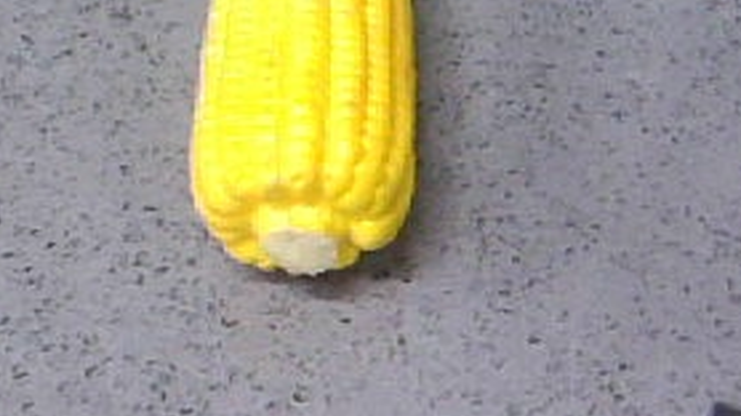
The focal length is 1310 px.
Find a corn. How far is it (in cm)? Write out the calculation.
Pixel: (305, 100)
Opposite edges: (211, 12), (409, 12)
Span in pixels = 409 - 211 = 198 px
True span: about 4.7 cm
Distance = focal length * true span / span in pixels = 1310 * 4.7 / 198 = 31.1 cm
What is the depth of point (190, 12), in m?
0.36
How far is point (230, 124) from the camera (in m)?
0.29
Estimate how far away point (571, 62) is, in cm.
35.6
